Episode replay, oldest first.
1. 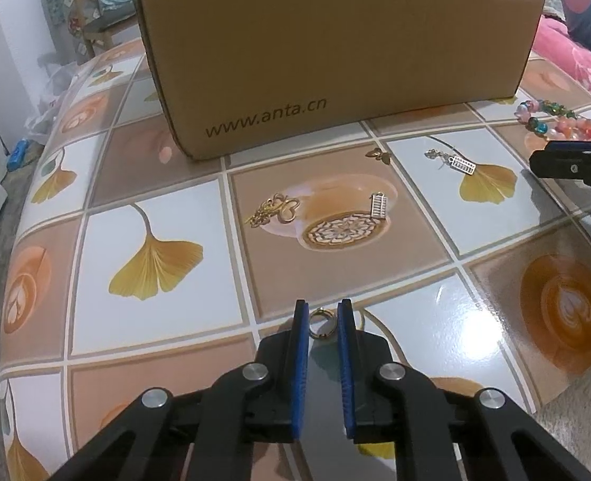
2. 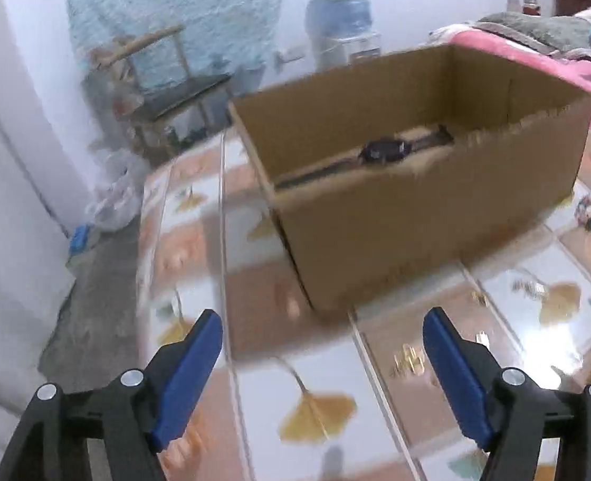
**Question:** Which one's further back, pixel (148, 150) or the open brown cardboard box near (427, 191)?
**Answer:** pixel (148, 150)

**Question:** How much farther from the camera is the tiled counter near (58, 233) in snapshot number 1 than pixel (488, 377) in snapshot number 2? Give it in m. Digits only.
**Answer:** 0.104

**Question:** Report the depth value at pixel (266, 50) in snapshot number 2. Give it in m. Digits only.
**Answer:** 1.649

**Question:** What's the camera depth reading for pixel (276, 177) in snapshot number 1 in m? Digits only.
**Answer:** 0.185

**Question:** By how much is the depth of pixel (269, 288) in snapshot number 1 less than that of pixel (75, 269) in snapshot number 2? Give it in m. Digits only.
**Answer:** 1.102

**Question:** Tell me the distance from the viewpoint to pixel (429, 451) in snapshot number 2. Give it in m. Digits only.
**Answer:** 0.151

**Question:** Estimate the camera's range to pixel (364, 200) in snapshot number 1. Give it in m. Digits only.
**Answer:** 0.171

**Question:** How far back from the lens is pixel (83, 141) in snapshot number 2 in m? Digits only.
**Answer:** 1.363

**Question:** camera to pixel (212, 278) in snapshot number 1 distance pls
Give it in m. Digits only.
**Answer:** 0.149

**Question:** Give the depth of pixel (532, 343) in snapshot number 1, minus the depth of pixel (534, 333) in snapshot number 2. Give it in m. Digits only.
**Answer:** -0.064

